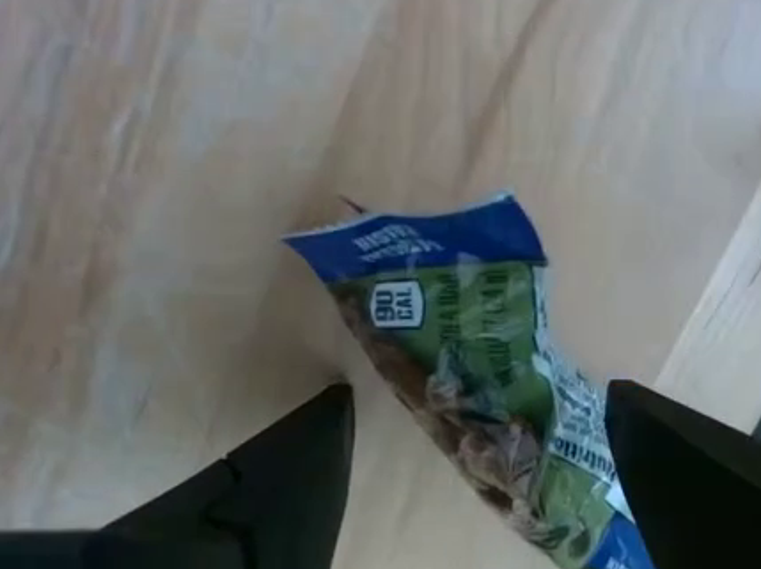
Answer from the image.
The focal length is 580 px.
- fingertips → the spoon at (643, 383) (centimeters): Spoon not found.
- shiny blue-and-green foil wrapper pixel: (481, 392)
